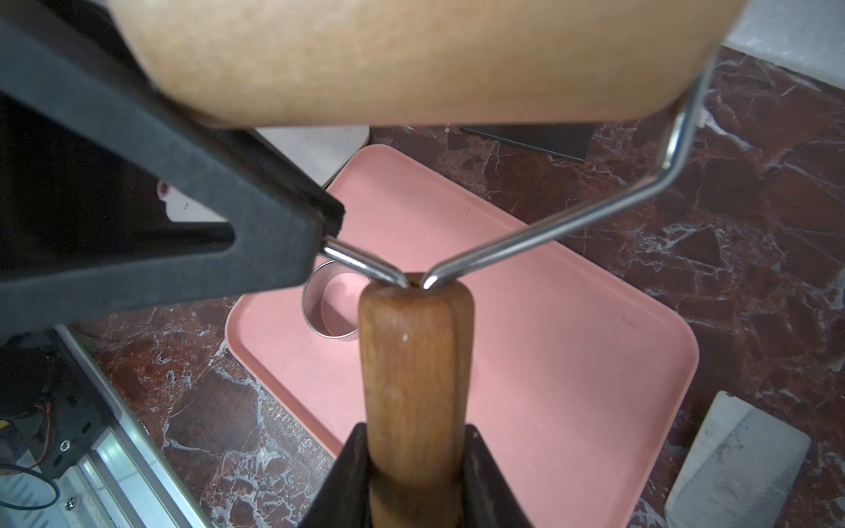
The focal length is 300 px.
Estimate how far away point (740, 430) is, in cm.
23.1
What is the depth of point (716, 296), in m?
0.273
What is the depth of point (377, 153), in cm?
35.4
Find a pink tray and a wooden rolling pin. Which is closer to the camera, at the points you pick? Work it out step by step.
Pink tray: at (585, 356), depth ≈ 26.9 cm
Wooden rolling pin: at (415, 325), depth ≈ 6.5 cm
Depths: 6.5 < 26.9
Closer: wooden rolling pin
